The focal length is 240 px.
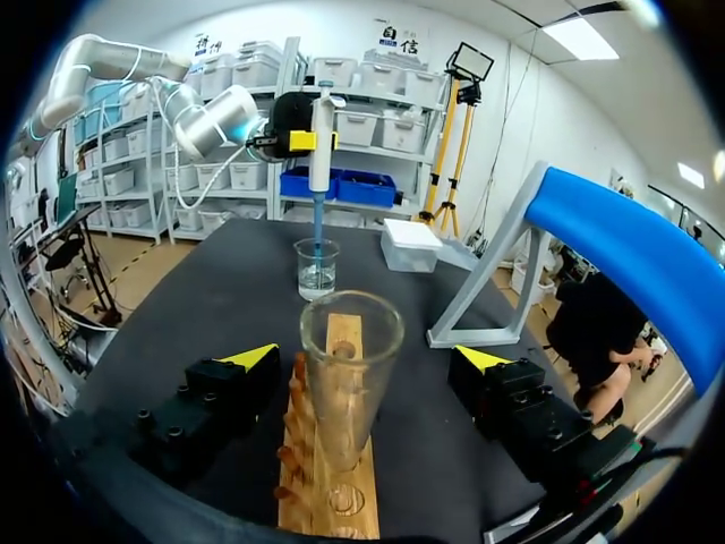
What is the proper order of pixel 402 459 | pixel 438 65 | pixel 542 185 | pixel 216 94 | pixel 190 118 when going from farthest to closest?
pixel 438 65, pixel 216 94, pixel 190 118, pixel 542 185, pixel 402 459

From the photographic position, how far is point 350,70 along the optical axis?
4.070 ft

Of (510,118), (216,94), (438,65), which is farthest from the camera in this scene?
(510,118)

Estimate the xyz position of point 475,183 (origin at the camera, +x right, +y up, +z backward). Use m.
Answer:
(1.108, 0.843, -2.181)

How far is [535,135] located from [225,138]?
2923 mm

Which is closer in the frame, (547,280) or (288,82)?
(288,82)

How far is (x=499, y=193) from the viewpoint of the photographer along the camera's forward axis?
2.24 m

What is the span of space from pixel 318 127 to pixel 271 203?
1.65 meters

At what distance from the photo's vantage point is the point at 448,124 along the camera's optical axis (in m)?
1.35

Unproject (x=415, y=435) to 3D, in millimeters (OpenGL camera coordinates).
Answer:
(49, -176, -197)

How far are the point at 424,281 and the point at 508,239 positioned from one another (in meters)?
0.24

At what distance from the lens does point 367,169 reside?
2117 mm

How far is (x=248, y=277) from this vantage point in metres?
0.39

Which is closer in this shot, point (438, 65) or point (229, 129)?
point (229, 129)

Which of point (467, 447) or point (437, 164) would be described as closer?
point (467, 447)

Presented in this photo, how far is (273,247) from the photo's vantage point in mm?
495

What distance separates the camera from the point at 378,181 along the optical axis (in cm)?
201.7

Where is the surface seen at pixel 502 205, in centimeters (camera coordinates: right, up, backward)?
(151.1, 66.4, -231.5)

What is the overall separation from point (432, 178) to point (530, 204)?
1490mm

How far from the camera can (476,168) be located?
2.10 m

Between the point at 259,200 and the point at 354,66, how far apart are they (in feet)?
4.45

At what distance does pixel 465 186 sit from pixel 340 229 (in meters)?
2.02

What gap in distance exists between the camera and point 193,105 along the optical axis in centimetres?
31.4
